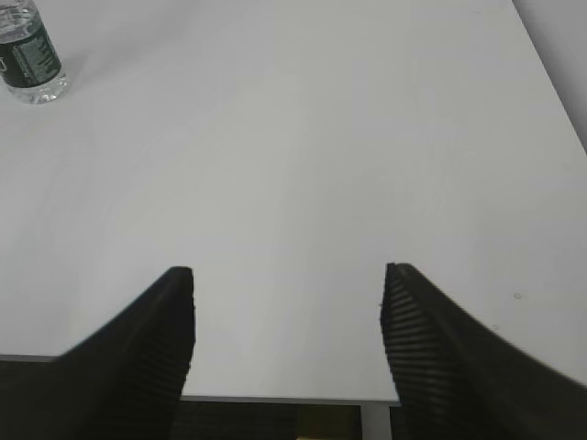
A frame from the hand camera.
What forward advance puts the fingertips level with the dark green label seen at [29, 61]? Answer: 322 mm
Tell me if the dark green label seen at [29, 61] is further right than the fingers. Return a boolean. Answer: False
